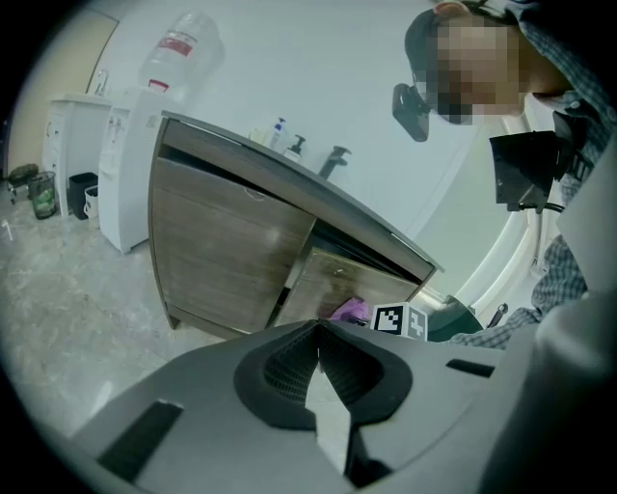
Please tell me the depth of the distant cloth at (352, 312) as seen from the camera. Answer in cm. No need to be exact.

Roughly 35 cm.

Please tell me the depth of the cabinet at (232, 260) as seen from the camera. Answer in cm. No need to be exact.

Roughly 31 cm.

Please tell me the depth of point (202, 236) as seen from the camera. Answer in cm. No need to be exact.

Roughly 28 cm.

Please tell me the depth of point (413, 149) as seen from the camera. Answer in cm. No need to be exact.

Roughly 60 cm.

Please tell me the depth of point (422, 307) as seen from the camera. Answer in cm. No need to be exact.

Roughly 120 cm.

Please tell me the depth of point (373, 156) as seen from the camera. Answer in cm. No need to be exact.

Roughly 63 cm.

